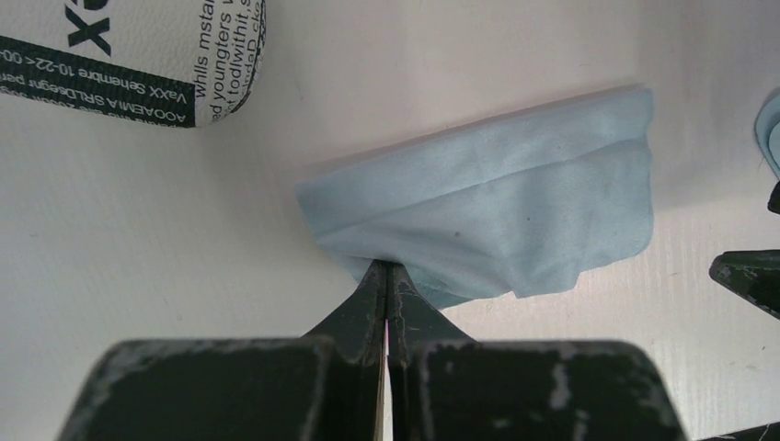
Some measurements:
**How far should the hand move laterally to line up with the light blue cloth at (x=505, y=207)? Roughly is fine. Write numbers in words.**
five centimetres to the right

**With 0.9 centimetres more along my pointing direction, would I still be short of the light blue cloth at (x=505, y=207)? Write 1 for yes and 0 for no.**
1

